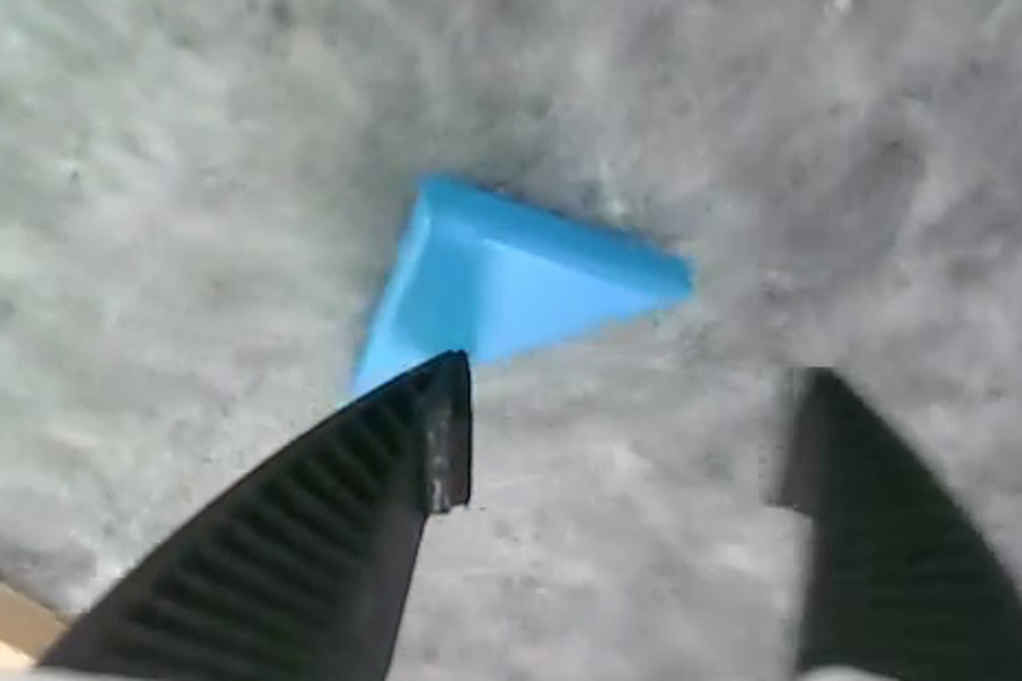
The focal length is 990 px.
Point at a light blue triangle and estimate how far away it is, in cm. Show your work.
Location: (500, 288)
Edge pixels: (488, 193), (526, 347)
Apparent size = √((526 − 488)² + (347 − 193)²) = 159 px
Real size ≈ 2.2 cm
Depth = focal length × real size / apparent size = 990 × 2.2 / 159 = 13.7 cm
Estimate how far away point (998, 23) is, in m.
0.114
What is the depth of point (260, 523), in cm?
9.5
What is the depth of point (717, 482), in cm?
14.4
